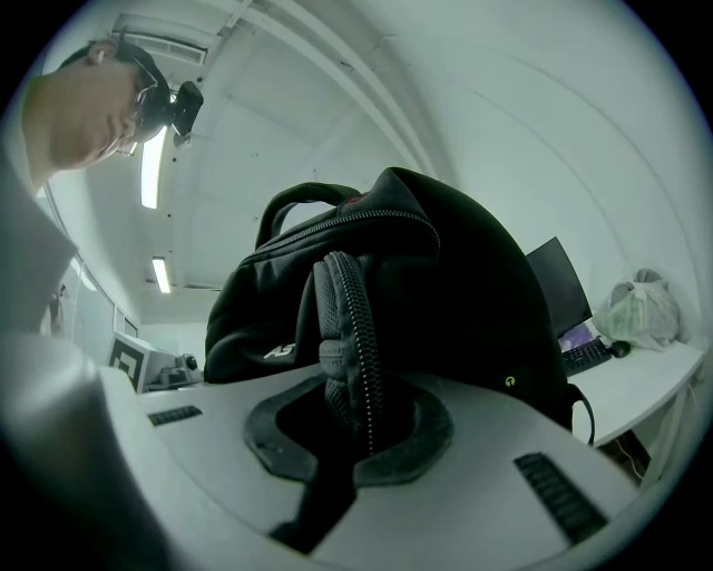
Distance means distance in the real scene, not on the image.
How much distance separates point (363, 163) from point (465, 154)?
4.548 ft

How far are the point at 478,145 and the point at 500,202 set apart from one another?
0.591 m

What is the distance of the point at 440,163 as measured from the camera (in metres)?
2.048

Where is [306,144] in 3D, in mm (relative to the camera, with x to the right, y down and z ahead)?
(-609, -1678, 1667)

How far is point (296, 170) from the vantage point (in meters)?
1.945

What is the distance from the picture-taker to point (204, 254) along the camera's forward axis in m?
2.619

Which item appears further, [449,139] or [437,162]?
[437,162]

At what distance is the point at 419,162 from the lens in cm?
173.5

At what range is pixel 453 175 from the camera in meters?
1.997

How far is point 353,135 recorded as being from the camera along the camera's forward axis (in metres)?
1.719

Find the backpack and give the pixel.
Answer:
(347, 336)

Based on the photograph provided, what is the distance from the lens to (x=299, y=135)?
153.4 cm

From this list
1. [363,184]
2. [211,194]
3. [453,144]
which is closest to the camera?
[453,144]

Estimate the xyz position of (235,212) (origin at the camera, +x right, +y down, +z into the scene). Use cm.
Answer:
(-187.9, -108.4, 216.9)

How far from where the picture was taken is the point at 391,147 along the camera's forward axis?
198.8 centimetres

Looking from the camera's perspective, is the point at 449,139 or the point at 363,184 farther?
the point at 363,184

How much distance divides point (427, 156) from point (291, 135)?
1.614m

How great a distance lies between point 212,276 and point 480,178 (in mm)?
5051
